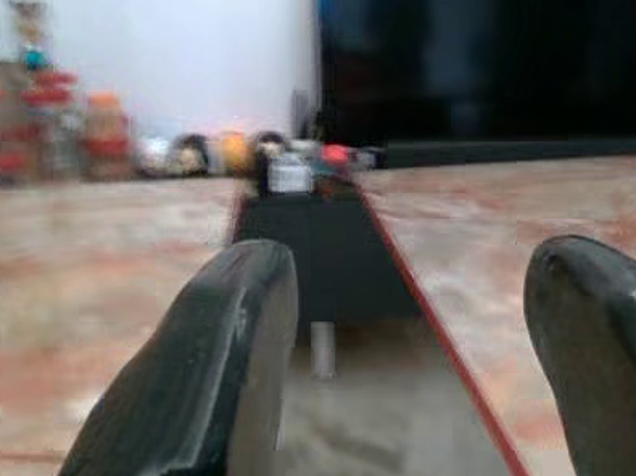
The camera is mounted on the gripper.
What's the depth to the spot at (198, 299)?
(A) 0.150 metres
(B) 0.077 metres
B
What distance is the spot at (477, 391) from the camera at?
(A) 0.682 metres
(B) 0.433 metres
B
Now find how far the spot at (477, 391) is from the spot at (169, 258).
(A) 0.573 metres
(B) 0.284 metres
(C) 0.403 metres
C
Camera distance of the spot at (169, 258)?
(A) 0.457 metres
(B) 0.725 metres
B
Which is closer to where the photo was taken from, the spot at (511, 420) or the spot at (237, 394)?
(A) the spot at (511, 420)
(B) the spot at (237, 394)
B
